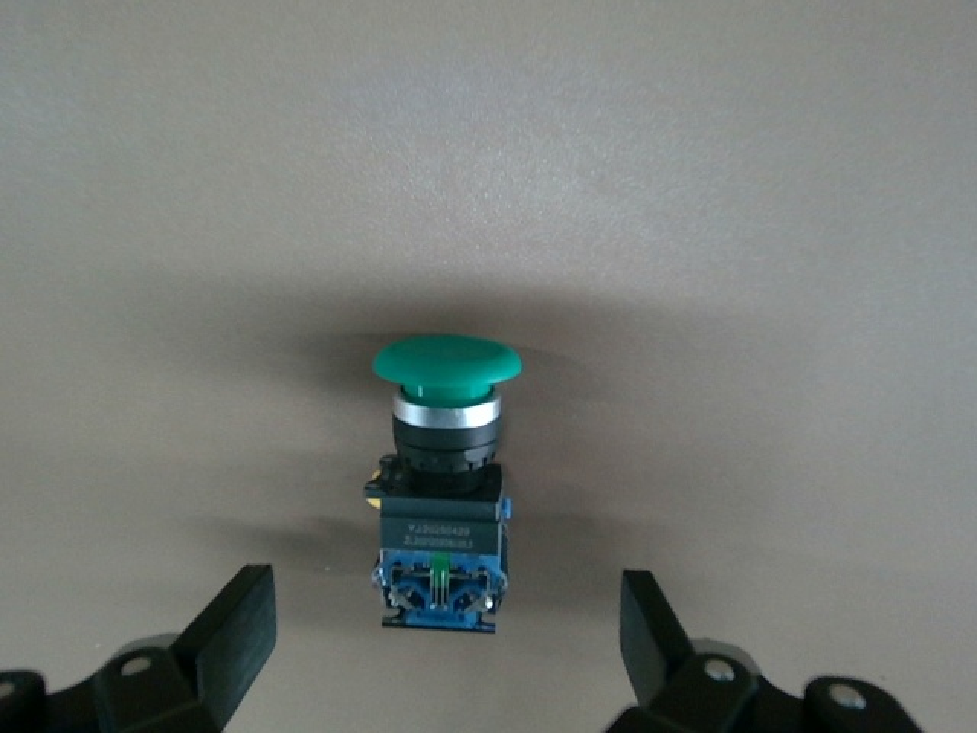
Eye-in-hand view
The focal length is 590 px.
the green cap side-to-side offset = 0.1 centimetres left
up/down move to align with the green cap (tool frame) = 6.0 centimetres up
